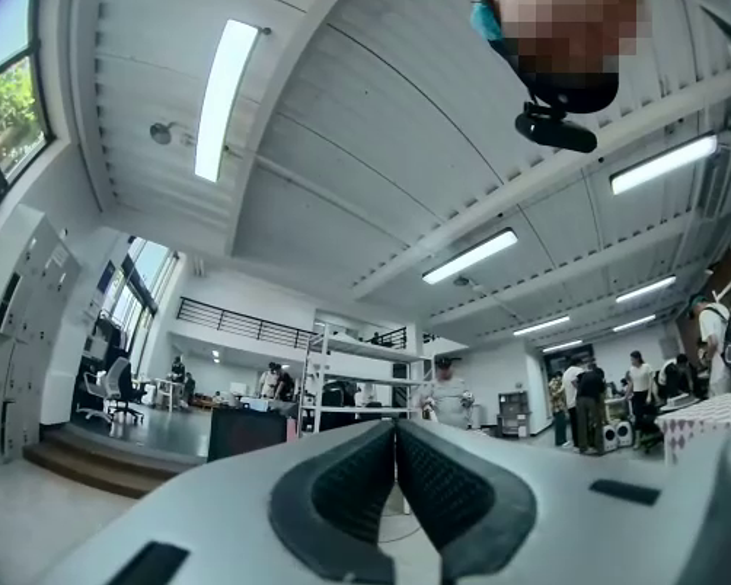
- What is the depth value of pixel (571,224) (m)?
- ~1.94 metres
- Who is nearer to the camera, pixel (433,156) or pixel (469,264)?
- pixel (433,156)
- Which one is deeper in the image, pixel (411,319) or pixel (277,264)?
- pixel (411,319)
